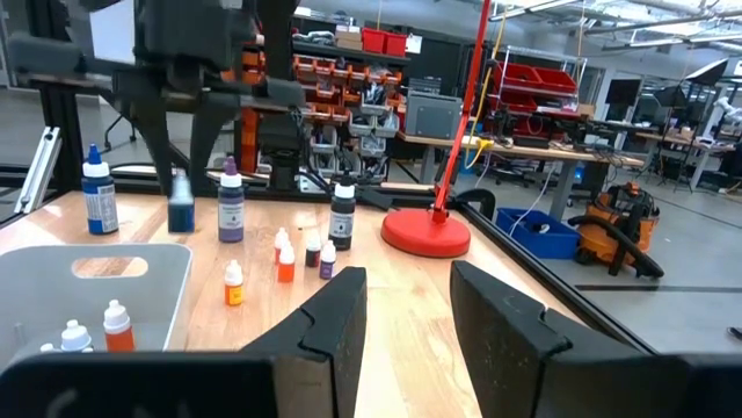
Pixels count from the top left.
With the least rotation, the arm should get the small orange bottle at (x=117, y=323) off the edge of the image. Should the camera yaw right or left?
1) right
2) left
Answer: 1)
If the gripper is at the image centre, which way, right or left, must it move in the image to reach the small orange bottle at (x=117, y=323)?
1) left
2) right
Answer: 1)
